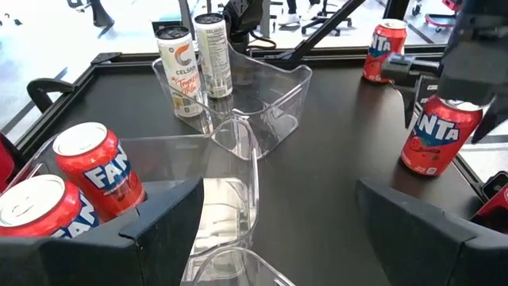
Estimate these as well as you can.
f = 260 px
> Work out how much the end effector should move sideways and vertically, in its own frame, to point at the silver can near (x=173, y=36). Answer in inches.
Left by 5.7 inches and up by 3.1 inches
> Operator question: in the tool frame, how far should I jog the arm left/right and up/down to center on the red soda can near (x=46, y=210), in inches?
Left by 7.4 inches and down by 2.7 inches
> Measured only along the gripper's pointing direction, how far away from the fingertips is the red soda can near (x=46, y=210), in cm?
8.6 centimetres
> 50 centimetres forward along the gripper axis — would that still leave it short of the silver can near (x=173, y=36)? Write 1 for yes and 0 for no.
0
